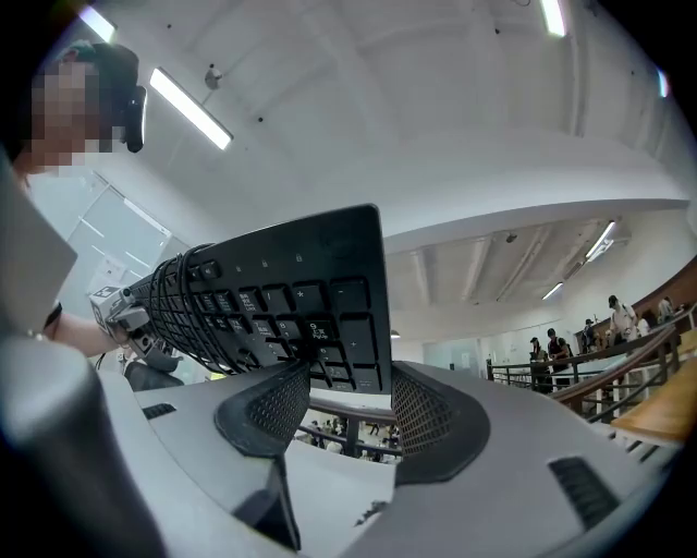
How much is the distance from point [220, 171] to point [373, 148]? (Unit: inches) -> 88.5 in
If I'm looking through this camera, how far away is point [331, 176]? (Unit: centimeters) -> 200.5 cm
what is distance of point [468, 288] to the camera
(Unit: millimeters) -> 4780 mm
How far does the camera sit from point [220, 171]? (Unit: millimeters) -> 1806 mm
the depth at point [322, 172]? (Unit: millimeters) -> 1968 mm
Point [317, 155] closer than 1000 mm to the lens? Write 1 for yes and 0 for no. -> 0
